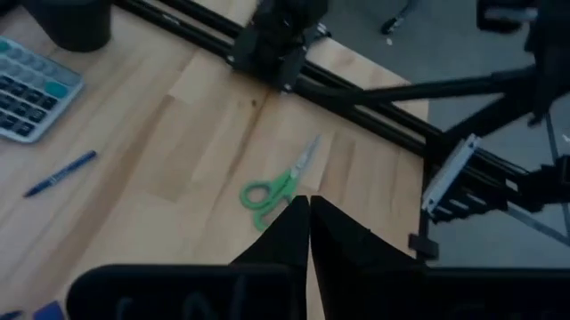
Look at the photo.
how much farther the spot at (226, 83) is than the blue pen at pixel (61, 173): 14.1 centimeters
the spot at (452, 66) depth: 229.2 centimeters
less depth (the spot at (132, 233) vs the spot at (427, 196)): the spot at (132, 233)
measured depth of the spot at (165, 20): 48.8 centimeters
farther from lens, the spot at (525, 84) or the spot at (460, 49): the spot at (460, 49)
